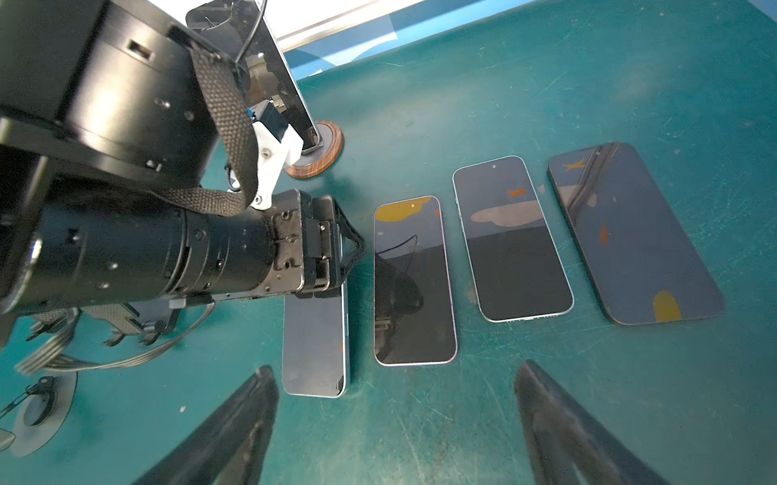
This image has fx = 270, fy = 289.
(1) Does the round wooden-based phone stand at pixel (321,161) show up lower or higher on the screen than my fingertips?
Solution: Higher.
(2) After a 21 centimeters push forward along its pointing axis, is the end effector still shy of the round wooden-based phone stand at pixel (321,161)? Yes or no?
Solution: Yes.
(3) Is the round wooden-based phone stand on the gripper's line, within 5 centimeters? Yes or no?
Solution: No.
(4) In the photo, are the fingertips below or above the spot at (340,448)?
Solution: Above.
